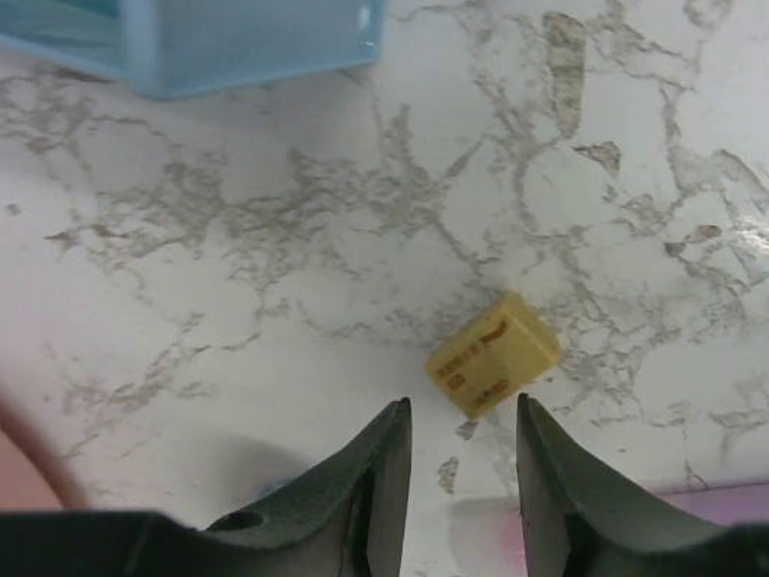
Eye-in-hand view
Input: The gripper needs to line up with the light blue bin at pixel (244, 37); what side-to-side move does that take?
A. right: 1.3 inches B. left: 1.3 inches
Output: B
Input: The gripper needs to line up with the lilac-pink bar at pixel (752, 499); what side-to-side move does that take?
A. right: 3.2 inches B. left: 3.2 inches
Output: A
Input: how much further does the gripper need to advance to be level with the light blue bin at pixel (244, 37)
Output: 0.5 inches
